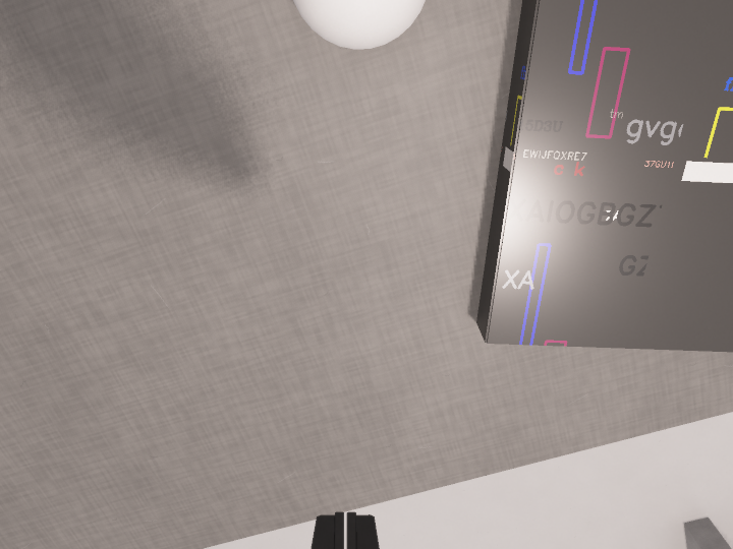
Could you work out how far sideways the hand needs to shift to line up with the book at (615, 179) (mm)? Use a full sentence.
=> Centering the tool tip on the book at (615, 179) calls for a sideways translation of 126 mm right.
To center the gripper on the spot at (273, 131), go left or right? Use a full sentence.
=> The spot at (273, 131) lies to the gripper's left.
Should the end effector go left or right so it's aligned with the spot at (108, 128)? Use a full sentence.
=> From the hand's current position, the spot at (108, 128) is to the left.
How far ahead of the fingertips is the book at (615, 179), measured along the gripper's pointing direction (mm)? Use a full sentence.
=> Along the tool axis, the book at (615, 179) sits beyond the tool tip by 154 mm.
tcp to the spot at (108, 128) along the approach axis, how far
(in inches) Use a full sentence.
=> In the pointing direction, the distance still to close between the jaws and the spot at (108, 128) is 7.1 in.
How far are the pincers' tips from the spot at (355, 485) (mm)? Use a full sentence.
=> From the end effector fingertips to the spot at (355, 485) it is 232 mm.
